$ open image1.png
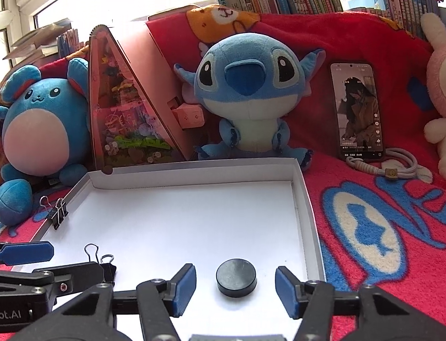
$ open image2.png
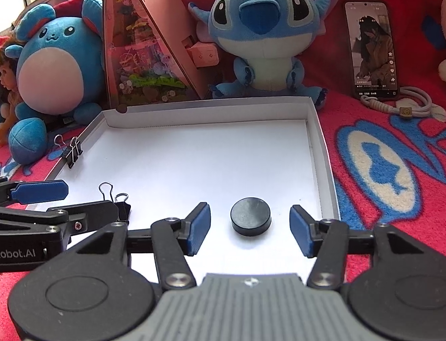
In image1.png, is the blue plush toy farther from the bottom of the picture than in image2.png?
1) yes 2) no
2)
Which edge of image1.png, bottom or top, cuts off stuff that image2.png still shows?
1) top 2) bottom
2)
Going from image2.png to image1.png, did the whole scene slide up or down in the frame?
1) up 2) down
2)
